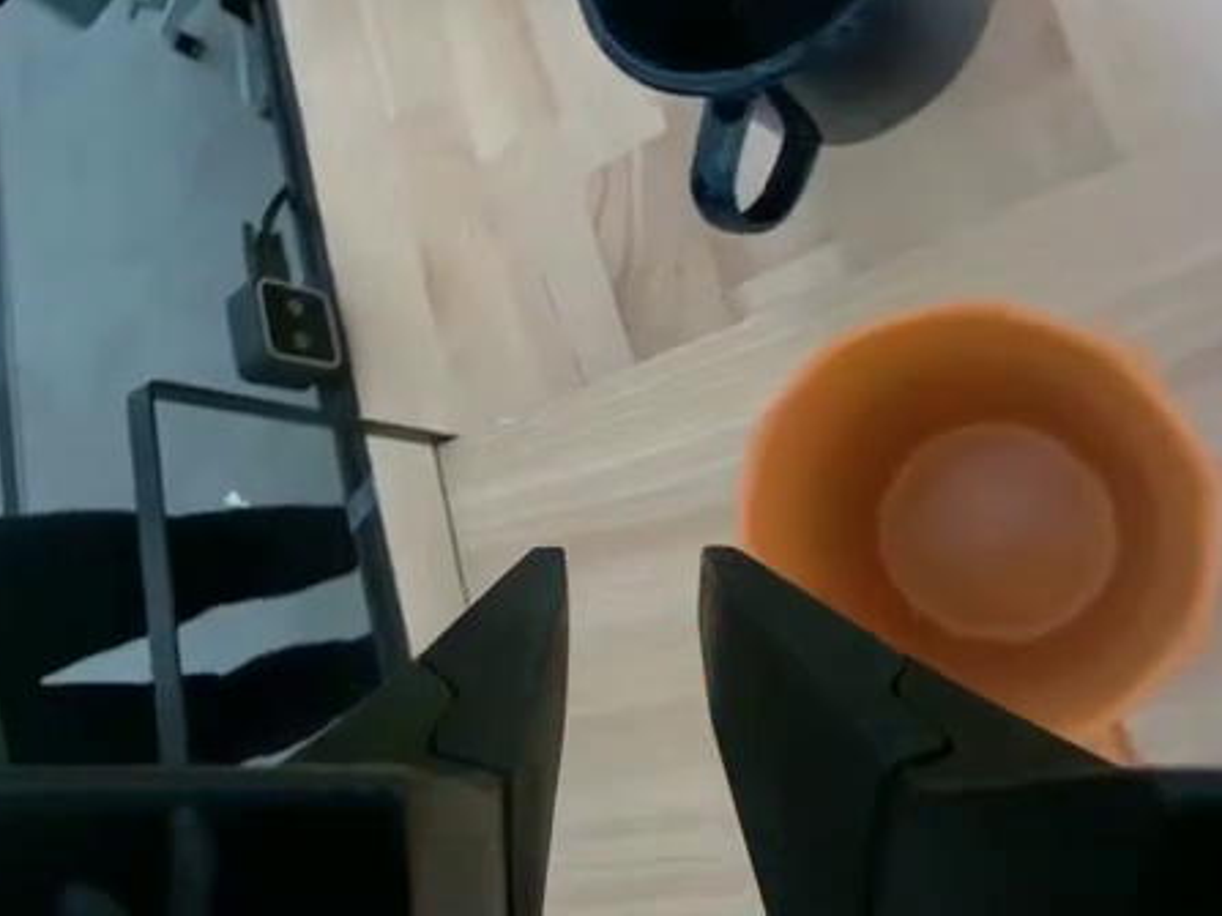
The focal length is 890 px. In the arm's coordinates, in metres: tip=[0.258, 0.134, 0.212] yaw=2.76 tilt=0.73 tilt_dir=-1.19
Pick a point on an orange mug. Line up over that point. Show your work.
Orange mug: pixel (985, 493)
Spot straight below the gripper: (913, 568)
Gap right in the picture: about 0.020 m
Gap up in the picture: about 0.021 m
Picture right, in the arm's axes = (cos(yaw), sin(yaw)) = (cos(2.76), sin(2.76)) = (-0.928, 0.372)
Picture up, in the arm's axes = (-sin(yaw), cos(yaw)) = (-0.372, -0.928)
Move = gap right * picture right + gap up * picture up = 0.020 * (-0.928, 0.372) + 0.021 * (-0.372, -0.928) = (-0.026, -0.012) m
New position = tip + move = (0.258, 0.134) + (-0.026, -0.012) = (0.232, 0.122) m
Distance to move = sqrt((-0.026)^2 + (-0.012)^2) = 0.029 m
Lined up already (within 0.02 m)? 0.029 >= 0.02, so no
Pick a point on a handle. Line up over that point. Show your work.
Handle: pixel (728, 110)
Spot straight below the gripper: (913, 568)
Gap right in the picture: about -0.028 m
Gap up in the picture: about 0.118 m
Picture right, in the arm's axes = (cos(yaw), sin(yaw)) = (cos(2.76), sin(2.76)) = (-0.928, 0.372)
Picture up, in the arm's axes = (-sin(yaw), cos(yaw)) = (-0.372, -0.928)
Move = gap right * picture right + gap up * picture up = -0.028 * (-0.928, 0.372) + 0.118 * (-0.372, -0.928) = (-0.018, -0.120) m
New position = tip + move = (0.258, 0.134) + (-0.018, -0.120) = (0.240, 0.014) m
Distance to move = sqrt((-0.018)^2 + (-0.120)^2) = 0.121 m
Lined up already (within 0.02 m)? 0.121 >= 0.02, so no
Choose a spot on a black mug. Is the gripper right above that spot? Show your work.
Black mug: pixel (826, 53)
Spot straight below the gripper: (913, 568)
Gap right in the picture: about 0.000 m
Gap up in the picture: about 0.120 m
Picture right, in the arm's axes = (cos(yaw), sin(yaw)) = (cos(2.76), sin(2.76)) = (-0.928, 0.372)
Picture up, in the arm's axes = (-sin(yaw), cos(yaw)) = (-0.372, -0.928)
Move = gap right * picture right + gap up * picture up = 0.000 * (-0.928, 0.372) + 0.120 * (-0.372, -0.928) = (-0.045, -0.111) m
New position = tip + move = (0.258, 0.134) + (-0.045, -0.111) = (0.213, 0.023) m
Distance to move = sqrt((-0.045)^2 + (-0.111)^2) = 0.120 m
Lined up (within 0.02 m)? 0.120 >= 0.02, so no
